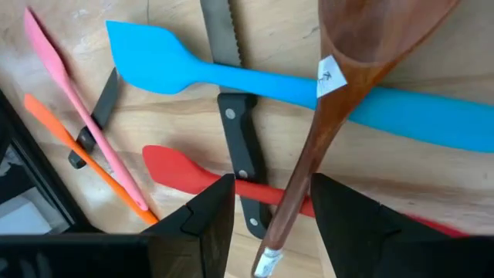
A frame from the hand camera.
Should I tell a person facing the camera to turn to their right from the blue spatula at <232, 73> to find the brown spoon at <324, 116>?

No.

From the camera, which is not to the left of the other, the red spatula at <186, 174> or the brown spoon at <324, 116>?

The brown spoon.

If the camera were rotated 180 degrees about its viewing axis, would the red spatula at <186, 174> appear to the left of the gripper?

No.

